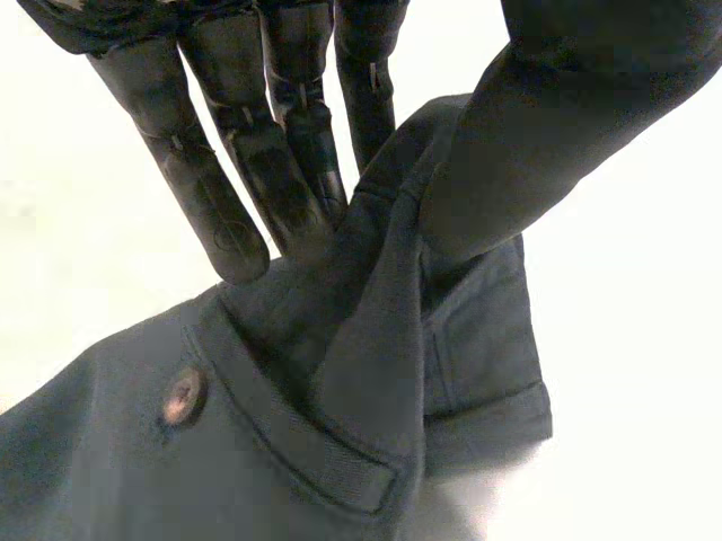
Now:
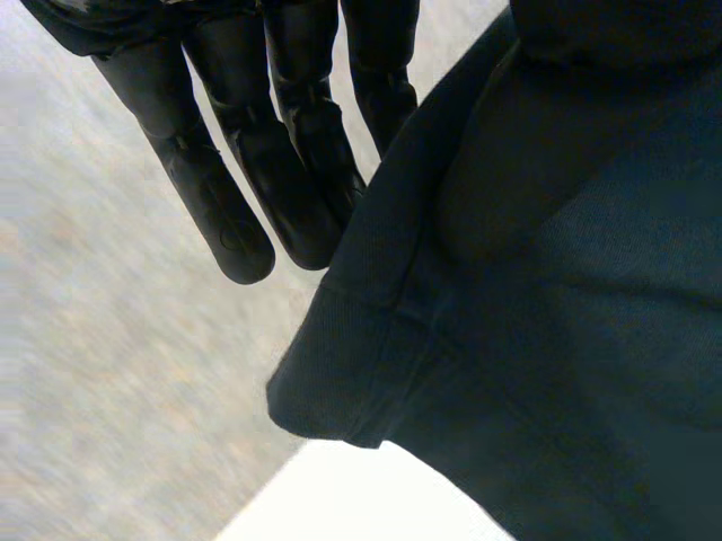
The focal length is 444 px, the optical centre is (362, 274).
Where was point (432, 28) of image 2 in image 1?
out of view
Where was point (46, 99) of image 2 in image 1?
out of view
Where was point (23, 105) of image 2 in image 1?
out of view
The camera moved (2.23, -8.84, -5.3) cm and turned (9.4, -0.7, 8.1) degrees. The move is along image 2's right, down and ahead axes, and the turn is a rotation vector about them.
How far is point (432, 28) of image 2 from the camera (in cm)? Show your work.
Match in image 1: out of view, so can't triangulate
Depth by eye ≈ 68.6 cm
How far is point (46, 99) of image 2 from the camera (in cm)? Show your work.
Match in image 1: out of view, so can't triangulate
Depth by eye ≈ 49.5 cm
